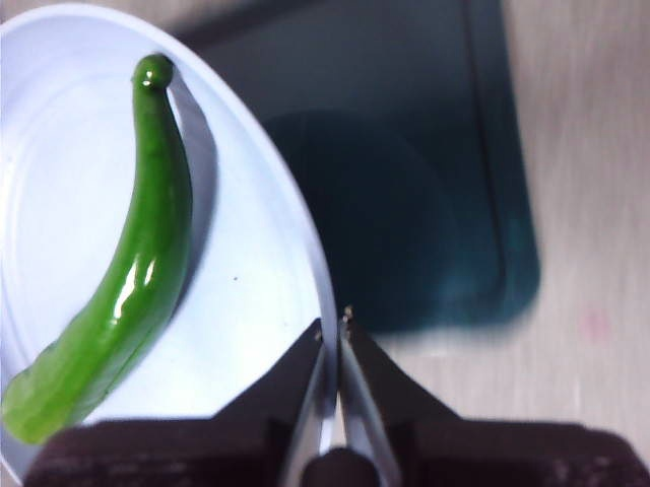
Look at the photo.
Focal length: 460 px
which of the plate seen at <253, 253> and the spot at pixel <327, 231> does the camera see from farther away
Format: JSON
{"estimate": "spot at pixel <327, 231>"}
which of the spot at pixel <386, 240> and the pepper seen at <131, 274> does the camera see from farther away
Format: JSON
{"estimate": "spot at pixel <386, 240>"}
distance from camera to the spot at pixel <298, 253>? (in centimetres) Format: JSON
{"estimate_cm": 14.2}
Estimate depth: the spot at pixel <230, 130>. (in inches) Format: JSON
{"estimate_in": 5.5}
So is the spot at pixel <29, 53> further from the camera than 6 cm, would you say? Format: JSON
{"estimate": true}
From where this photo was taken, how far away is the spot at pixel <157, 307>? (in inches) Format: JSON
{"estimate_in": 6.0}
